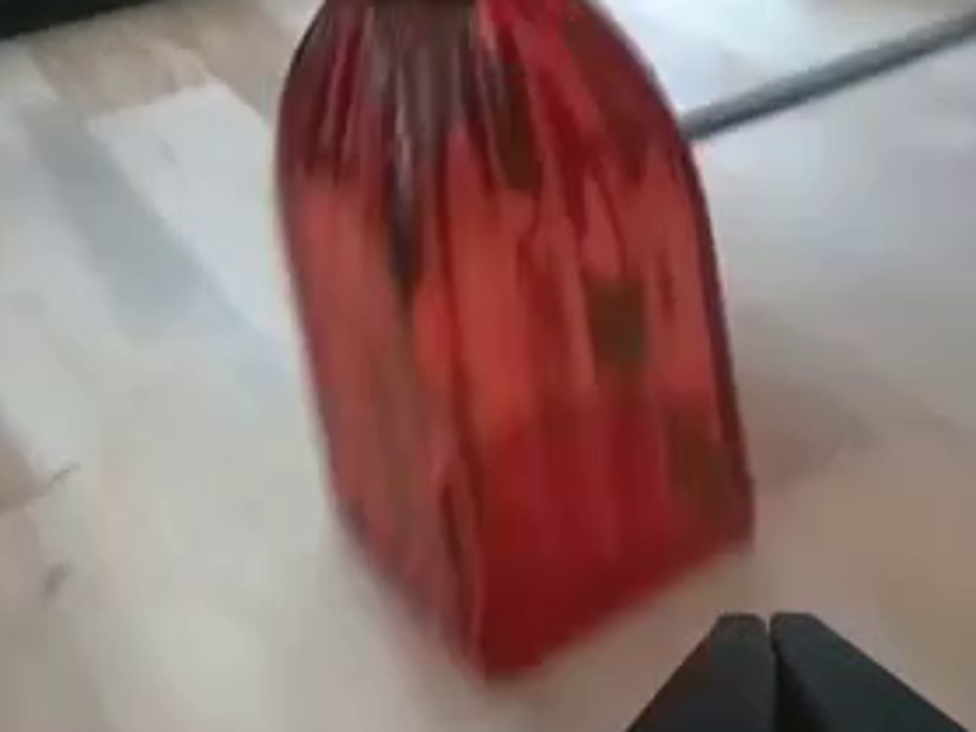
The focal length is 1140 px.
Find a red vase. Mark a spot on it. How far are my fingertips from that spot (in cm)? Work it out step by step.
Where the fingertips would meet: pixel (767, 656), depth ≈ 10.9 cm
Red vase: pixel (498, 246), depth ≈ 13.8 cm
Ahead = object depth - fingertip depth = 13.8 - 10.9 = 2.9 cm
Right of the fingertips ≈ -3.0 cm
Down from the fingertips ≈ -4.4 cm
Total distance = sqrt(ahead^2 + right^2 + down^2) = sqrt(2.9^2 + (-3.0)^2 + (-4.4)^2) = 6.1 cm
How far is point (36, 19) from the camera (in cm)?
41.6
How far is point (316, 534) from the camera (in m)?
0.190
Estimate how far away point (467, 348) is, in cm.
14.1
